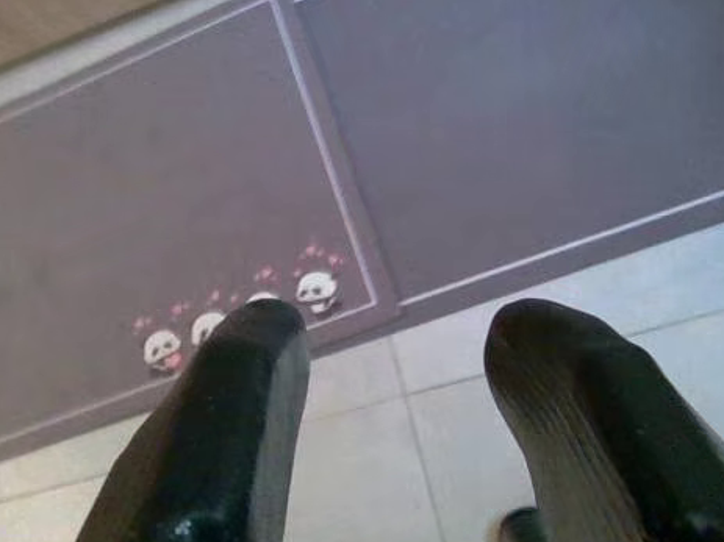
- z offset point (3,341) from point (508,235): 0.12 metres
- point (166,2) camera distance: 0.82 metres
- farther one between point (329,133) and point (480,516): point (329,133)
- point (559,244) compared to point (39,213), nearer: point (559,244)
